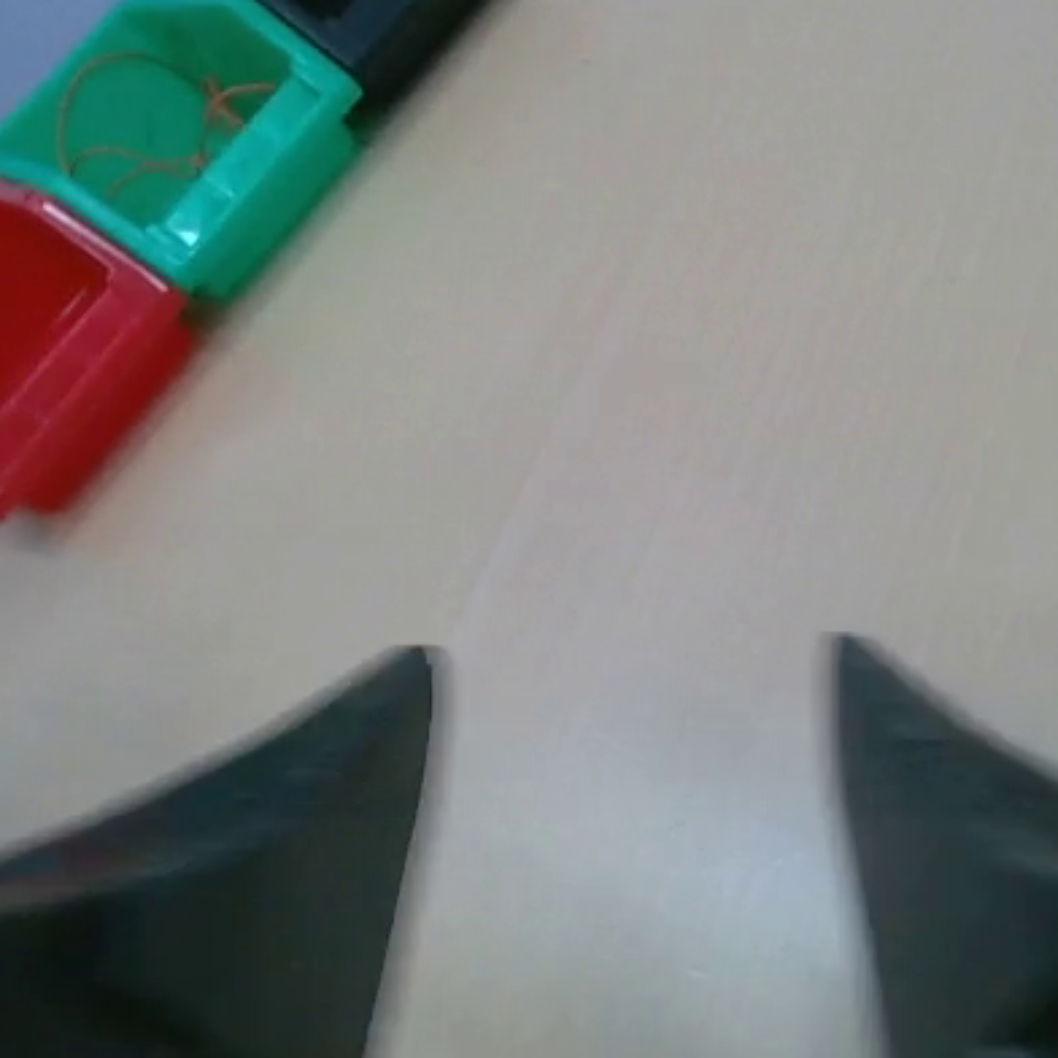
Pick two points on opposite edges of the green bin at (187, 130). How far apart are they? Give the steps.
Actual size ~ 11.8 cm
Edges: (105, 230), (272, 18)
Size in the image = sqrt((272 - 105)**2 + (230 - 18)**2) = 270 px
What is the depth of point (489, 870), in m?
0.255
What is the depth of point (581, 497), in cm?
30.5
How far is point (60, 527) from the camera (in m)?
0.448
